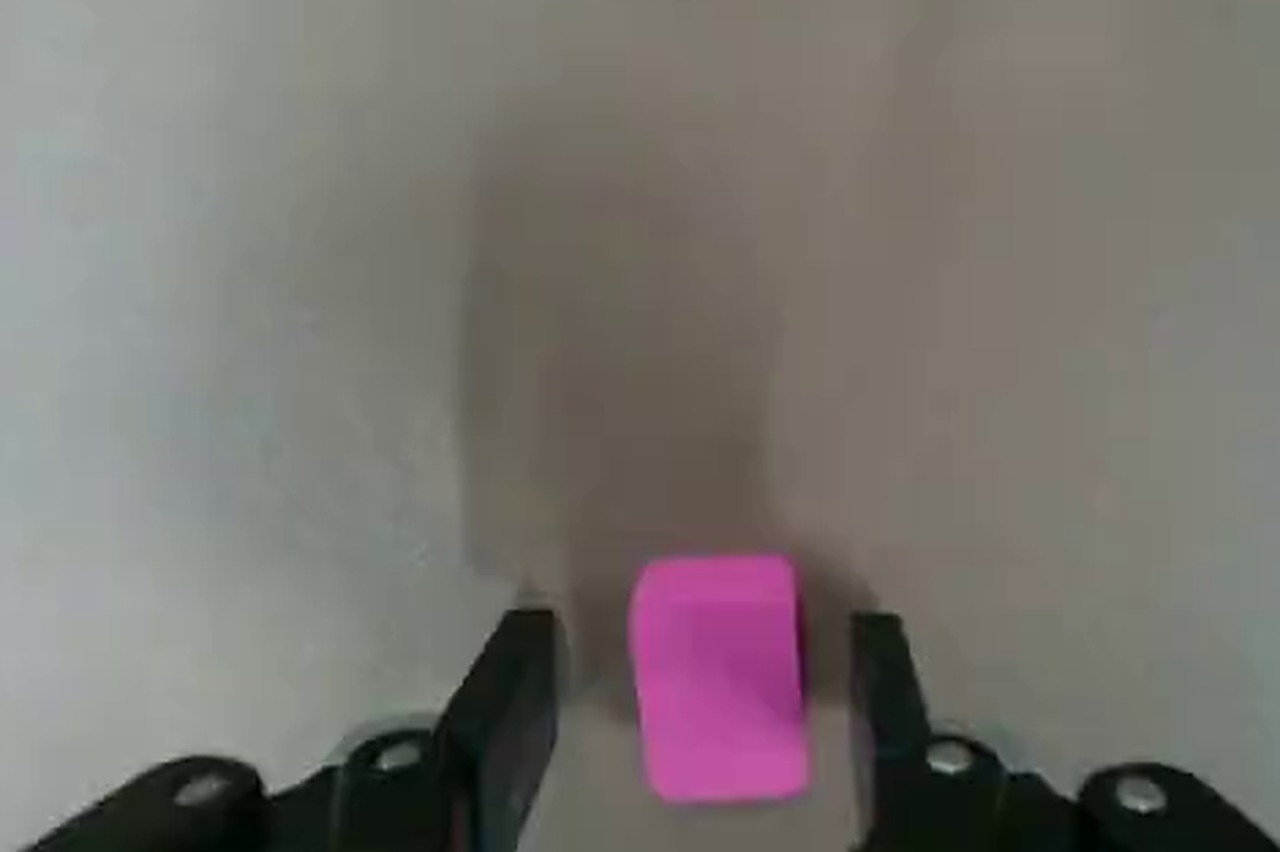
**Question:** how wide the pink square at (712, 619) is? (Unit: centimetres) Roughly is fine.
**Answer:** 2

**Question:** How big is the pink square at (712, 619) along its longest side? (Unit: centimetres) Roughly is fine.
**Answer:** 3

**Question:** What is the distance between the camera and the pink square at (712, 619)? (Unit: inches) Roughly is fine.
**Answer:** 6

